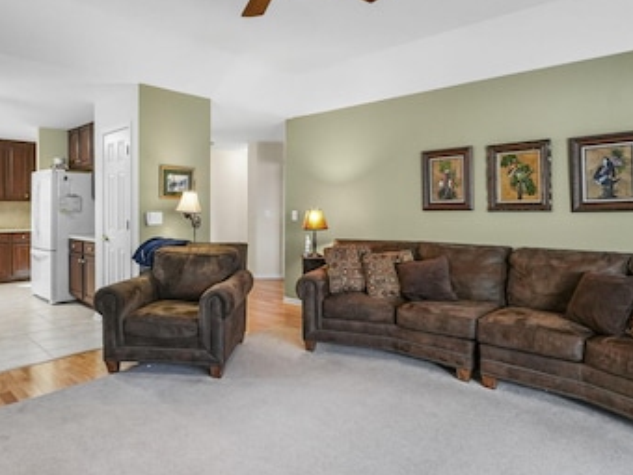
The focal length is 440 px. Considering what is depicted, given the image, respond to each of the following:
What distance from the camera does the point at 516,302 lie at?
375 cm

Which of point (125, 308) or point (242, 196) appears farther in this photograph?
point (242, 196)

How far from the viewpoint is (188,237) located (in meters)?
5.06

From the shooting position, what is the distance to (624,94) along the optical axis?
3.62 m

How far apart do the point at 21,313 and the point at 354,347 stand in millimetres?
4003

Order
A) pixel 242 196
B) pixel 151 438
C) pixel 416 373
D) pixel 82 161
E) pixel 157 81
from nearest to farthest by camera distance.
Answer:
pixel 151 438
pixel 416 373
pixel 157 81
pixel 82 161
pixel 242 196

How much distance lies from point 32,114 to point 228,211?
402 centimetres

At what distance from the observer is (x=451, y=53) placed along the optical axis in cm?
418

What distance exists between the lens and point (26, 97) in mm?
4755

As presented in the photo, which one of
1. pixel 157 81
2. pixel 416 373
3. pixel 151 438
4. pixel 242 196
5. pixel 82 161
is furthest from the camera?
pixel 242 196

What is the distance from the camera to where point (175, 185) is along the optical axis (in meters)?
4.79

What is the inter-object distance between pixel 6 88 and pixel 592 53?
561 centimetres

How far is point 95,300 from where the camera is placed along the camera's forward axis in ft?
10.7

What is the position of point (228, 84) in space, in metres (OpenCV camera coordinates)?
(-1.03, -1.75, 4.88)

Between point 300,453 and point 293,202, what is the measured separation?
3945 millimetres

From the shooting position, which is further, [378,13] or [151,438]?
[378,13]

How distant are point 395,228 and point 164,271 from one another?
252 centimetres

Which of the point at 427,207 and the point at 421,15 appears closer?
the point at 421,15

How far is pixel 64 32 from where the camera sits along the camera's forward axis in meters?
3.38

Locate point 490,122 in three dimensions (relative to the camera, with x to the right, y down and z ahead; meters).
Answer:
(1.61, -1.10, 4.27)

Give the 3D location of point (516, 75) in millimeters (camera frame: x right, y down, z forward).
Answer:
(1779, -1476, 4104)

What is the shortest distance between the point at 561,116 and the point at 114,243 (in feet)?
14.9

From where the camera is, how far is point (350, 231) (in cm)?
533
